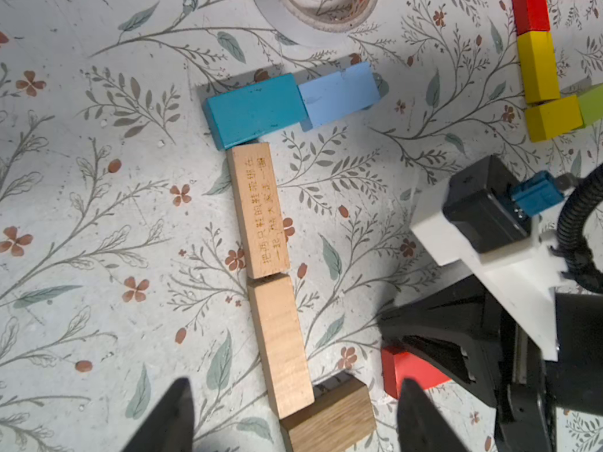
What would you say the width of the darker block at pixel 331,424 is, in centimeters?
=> 3.5 cm wide.
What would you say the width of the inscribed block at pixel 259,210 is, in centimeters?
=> 2.6 cm wide.
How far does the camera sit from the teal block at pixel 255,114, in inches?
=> About 9.2 in.
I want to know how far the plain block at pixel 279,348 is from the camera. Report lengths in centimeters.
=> Maybe 23.2 cm.
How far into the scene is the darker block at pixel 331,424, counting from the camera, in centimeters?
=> The depth is 24.0 cm.
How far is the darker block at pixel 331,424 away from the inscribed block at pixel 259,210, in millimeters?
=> Estimated: 132 mm.
